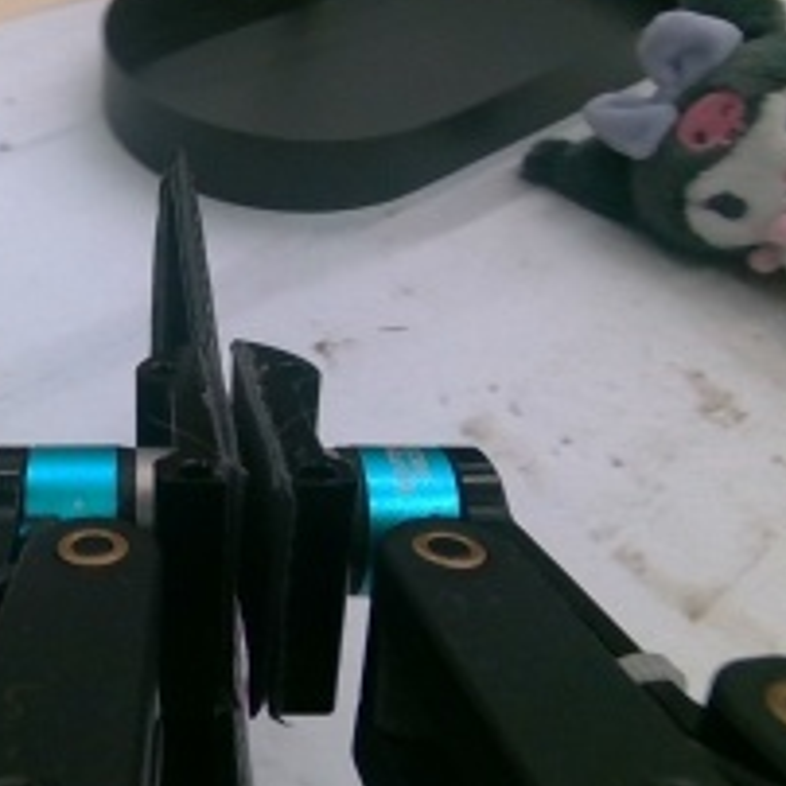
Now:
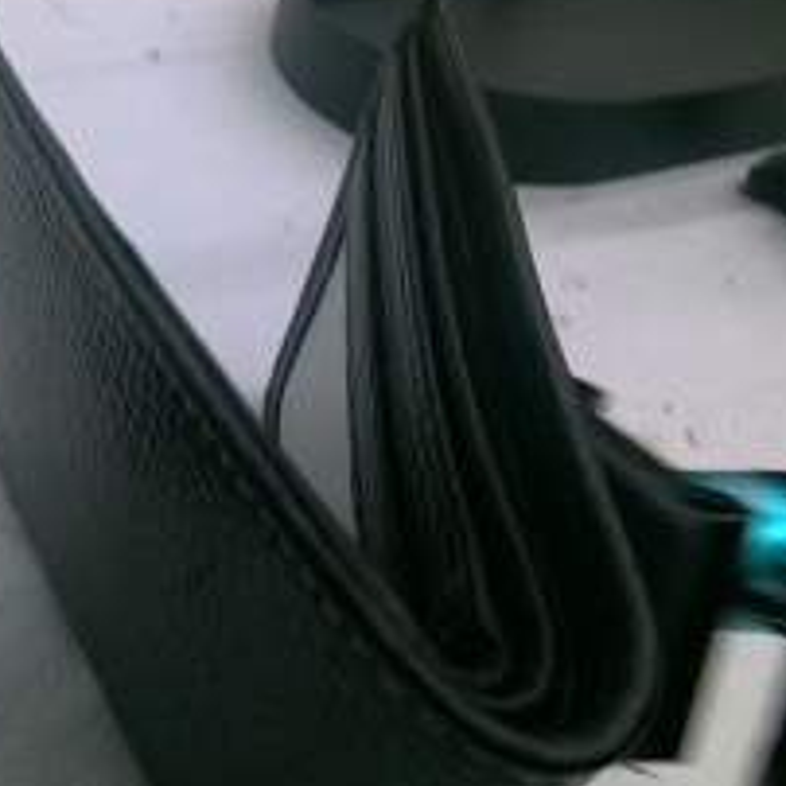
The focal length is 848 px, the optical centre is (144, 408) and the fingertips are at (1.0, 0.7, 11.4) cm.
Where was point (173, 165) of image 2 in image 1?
[47, 253]
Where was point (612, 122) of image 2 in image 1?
[405, 143]
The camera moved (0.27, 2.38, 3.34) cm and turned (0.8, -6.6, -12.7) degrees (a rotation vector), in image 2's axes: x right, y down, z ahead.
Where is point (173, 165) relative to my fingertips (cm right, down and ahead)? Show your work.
Match in image 1: (47, 253)
Lens distortion: small
Without the rotation = (47, 253) rotated by (-0.8, 6.6, 12.7) degrees = (179, 259)
Disparity in y = 259 - 165 = 94 px
Pixels from centre = 259 - 408 = -149 px
Depth = (focal length * move down - pixels from centre * move ahead) / disparity = (848 * 2.38 - (-149) * 3.34) / 94 = (2018.24 - (-497.66)) / 94 = 2515.9 / 94 = 26.8 cm
Right of the camera = (x - centre x) * depth / focal length = (173 - 144) * 26.8 / 848 = 0.9 cm
Down from the camera = (y - centre y) * depth / focal length = (165 - 408) * 26.8 / 848 = -7.7 cm
Offset = (right, down, depth) - fingertips = (0.9, -7.7, 26.8) - (1.0, 0.7, 11.4) = (-0.1, -8.4, 15.4) cm
If I closed now, would that point be between the fingertips? no
